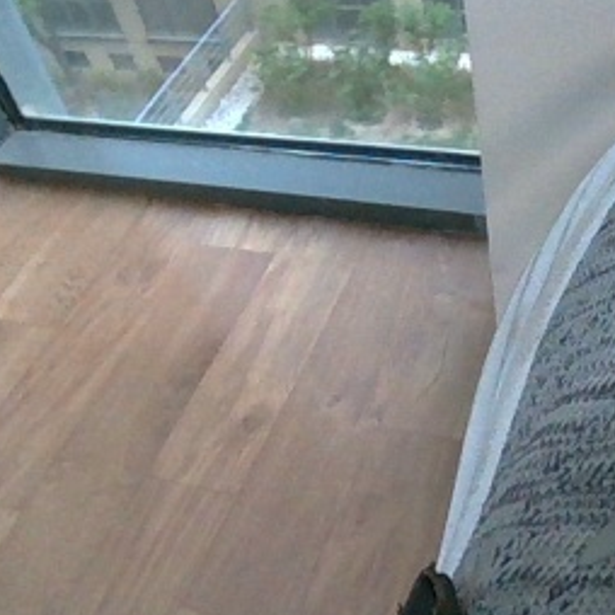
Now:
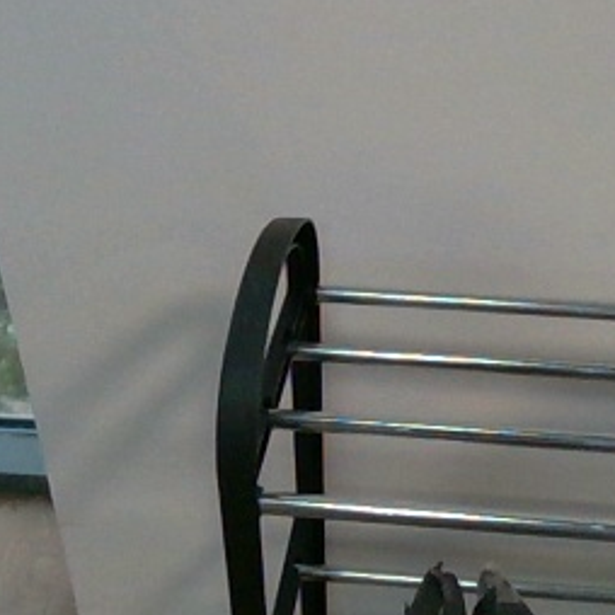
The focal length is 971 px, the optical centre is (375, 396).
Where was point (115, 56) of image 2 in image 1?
out of view
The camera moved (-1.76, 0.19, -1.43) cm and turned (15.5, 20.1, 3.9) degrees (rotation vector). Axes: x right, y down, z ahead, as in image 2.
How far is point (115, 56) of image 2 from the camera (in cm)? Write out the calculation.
Match in image 1: out of view, so can't triangulate
Depth by eye ≈ 49.1 cm
